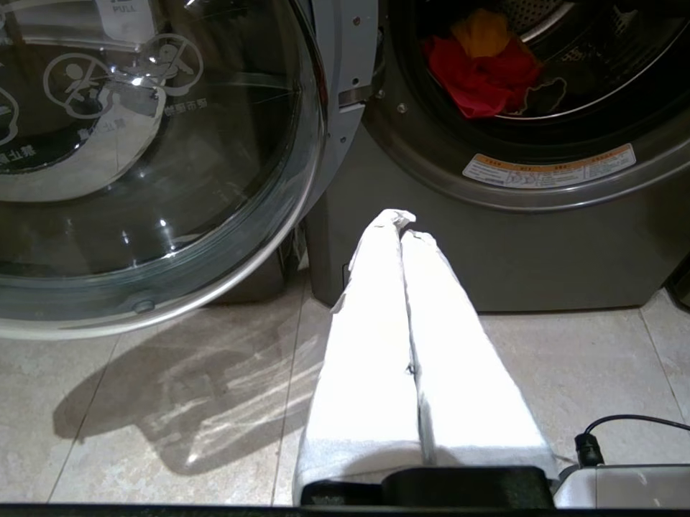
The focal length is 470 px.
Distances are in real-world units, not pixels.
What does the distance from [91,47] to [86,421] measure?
63.0 centimetres

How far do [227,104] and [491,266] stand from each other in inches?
19.79

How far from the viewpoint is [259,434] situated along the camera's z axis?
74.9 centimetres

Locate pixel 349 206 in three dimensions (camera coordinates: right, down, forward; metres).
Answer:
(0.007, -0.076, 0.680)

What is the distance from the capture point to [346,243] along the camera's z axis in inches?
29.11

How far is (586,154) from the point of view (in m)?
0.641

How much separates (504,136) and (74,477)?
810 mm

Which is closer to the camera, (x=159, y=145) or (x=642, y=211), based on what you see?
(x=159, y=145)

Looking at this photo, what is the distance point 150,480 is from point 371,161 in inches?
22.57

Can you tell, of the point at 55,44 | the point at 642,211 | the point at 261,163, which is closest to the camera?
the point at 55,44

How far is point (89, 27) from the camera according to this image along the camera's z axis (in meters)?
0.361

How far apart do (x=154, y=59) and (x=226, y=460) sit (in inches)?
22.81

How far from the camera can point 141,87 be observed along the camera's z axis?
39.9 cm

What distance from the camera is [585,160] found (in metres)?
0.645

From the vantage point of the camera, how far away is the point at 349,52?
1.477 feet

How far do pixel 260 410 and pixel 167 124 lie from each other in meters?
0.507

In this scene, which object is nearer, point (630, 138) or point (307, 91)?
point (307, 91)

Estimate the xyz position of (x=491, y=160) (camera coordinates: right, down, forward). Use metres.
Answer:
(0.204, -0.137, 0.651)

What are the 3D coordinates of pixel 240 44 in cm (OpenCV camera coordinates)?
(-9.0, -18.5, 40.9)

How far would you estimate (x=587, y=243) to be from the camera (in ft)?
2.385

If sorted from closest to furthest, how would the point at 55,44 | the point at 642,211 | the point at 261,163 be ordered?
1. the point at 55,44
2. the point at 261,163
3. the point at 642,211

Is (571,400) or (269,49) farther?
(571,400)

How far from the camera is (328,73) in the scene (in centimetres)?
44.7
